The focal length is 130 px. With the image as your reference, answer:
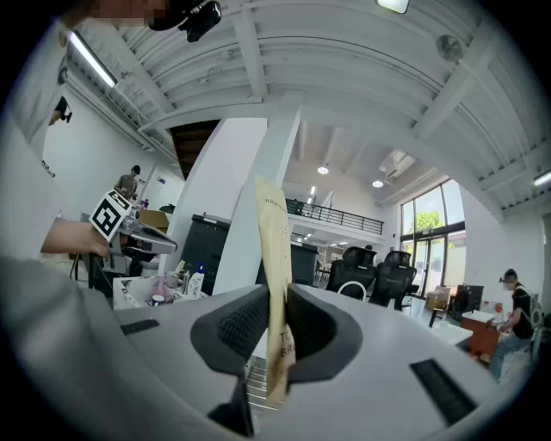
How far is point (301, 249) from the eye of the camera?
3.571 ft

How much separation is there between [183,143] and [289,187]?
5729 millimetres

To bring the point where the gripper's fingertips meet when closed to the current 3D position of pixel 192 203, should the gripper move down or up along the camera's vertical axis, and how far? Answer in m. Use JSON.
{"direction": "up", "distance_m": 0.241}

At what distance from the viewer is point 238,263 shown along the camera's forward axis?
2.540 feet

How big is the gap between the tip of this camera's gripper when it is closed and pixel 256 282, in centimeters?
104.2

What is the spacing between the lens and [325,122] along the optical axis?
3.956 feet

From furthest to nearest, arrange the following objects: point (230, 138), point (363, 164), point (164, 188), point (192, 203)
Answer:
point (363, 164)
point (164, 188)
point (230, 138)
point (192, 203)

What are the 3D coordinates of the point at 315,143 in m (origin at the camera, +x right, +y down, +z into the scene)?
(1.719, -3.450, 5.206)

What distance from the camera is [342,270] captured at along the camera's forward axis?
1.08 metres

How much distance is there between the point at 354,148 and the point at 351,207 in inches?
116.97

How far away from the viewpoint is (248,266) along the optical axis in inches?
30.12

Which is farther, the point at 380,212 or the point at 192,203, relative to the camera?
the point at 380,212

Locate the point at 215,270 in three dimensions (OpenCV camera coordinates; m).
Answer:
(-0.549, 0.444, 1.057)

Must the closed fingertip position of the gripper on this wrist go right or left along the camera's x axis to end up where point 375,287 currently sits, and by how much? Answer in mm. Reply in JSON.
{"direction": "right", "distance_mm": 1059}

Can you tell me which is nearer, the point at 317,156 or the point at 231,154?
the point at 231,154

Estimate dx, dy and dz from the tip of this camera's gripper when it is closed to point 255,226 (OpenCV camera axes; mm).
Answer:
(-132, -11, 708)

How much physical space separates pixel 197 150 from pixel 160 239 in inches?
102.76

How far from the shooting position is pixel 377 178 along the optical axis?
5.39 meters

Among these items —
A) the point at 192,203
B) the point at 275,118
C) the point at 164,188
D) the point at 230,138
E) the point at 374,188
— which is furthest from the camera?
the point at 374,188

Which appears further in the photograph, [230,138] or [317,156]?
[317,156]

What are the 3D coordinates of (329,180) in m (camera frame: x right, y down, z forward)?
(2.770, -2.121, 6.474)

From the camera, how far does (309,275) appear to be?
1.06 meters

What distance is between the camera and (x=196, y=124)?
1781mm

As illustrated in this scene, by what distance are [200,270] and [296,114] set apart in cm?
150.8

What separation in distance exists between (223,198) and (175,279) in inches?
53.61

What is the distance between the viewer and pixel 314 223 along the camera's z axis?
671.0 cm

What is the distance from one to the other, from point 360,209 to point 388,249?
8.040 feet
